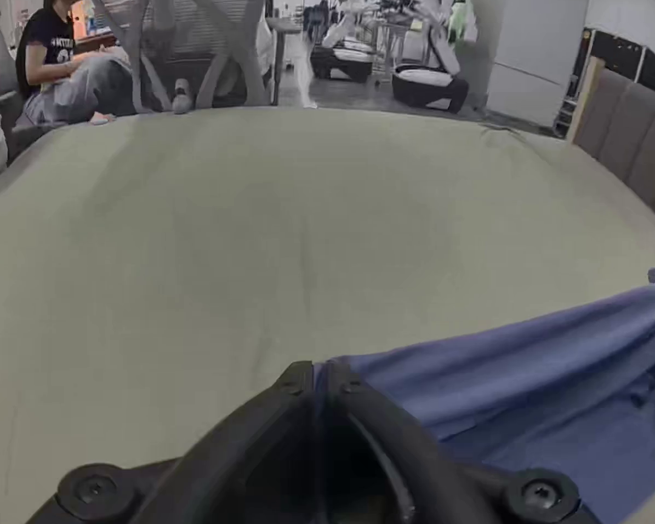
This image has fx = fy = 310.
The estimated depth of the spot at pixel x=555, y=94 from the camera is 2.352m.
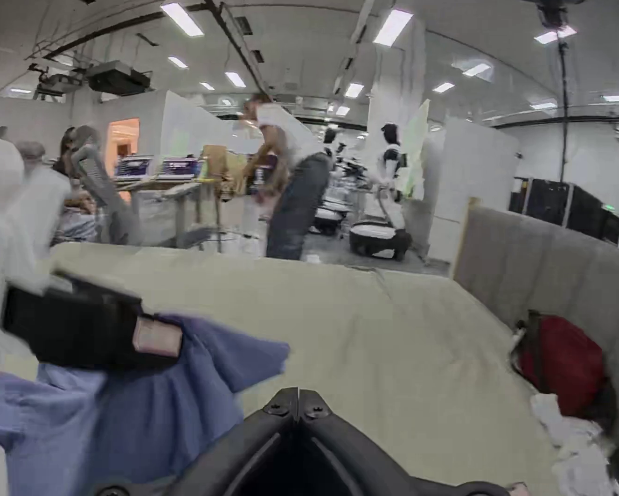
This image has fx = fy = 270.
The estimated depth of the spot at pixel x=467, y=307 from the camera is 0.793m.
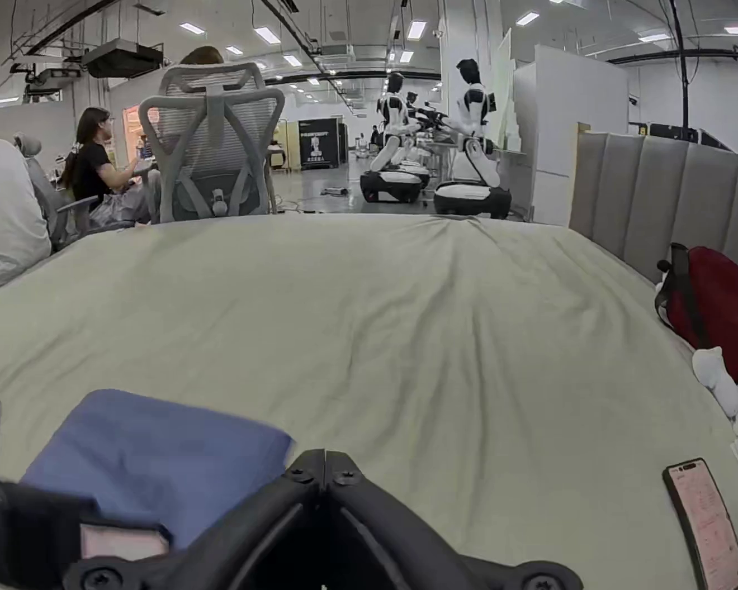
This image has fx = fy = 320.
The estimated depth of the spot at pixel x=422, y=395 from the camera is 0.310m.
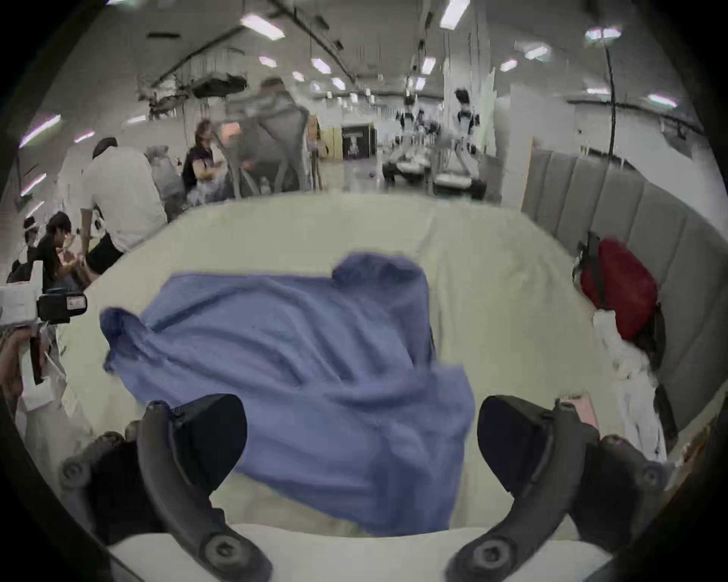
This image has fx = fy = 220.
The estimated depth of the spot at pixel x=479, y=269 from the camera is 0.438m.
